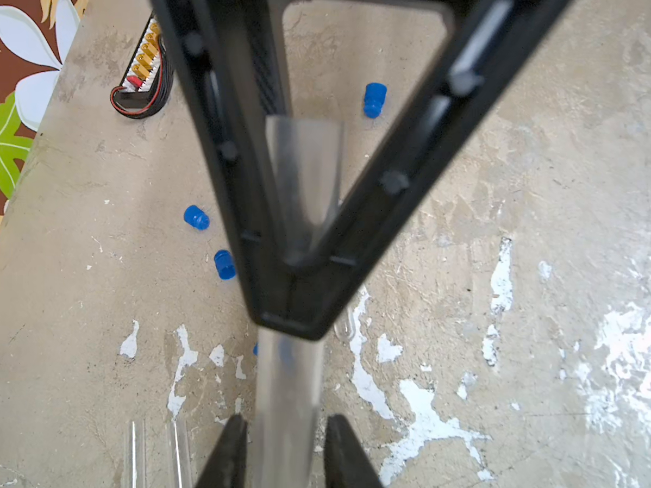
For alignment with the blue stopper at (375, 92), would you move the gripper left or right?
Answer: right
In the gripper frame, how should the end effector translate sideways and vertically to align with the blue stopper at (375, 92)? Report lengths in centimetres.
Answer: right 6.8, up 5.0
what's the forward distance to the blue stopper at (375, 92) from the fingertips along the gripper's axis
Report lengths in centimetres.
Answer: 22.7
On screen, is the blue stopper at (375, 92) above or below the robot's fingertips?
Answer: above
